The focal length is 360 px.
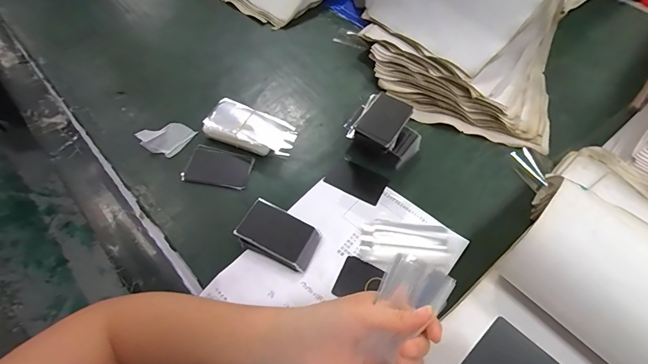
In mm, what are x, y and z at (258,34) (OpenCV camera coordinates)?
(-127, -288, 706)

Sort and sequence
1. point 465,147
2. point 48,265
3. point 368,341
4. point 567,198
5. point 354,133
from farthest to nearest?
point 48,265 → point 465,147 → point 354,133 → point 567,198 → point 368,341

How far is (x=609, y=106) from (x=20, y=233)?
1702mm

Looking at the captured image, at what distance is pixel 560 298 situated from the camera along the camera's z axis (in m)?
0.344

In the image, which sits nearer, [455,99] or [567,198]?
[567,198]

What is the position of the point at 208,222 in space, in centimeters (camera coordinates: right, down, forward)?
(-14.9, 5.2, 46.7)

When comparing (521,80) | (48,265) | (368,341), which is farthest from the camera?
(48,265)

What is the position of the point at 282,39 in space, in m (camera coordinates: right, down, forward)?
(-0.081, -0.278, 0.707)

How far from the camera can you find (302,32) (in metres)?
0.725

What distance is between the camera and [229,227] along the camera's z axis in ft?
1.524

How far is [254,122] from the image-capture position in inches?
21.03

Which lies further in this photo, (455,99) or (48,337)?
(455,99)

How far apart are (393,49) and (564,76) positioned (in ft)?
1.146

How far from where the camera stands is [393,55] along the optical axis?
63.1 cm

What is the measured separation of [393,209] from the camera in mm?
500

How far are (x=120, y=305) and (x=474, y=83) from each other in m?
0.590

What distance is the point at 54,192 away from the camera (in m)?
1.304

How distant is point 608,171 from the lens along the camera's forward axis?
515mm

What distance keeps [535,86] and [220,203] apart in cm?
57.9

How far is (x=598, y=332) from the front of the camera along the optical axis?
0.331 m

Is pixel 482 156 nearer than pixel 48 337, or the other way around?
pixel 48 337

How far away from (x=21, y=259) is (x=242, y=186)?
114.5 centimetres

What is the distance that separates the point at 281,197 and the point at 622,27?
0.883 m
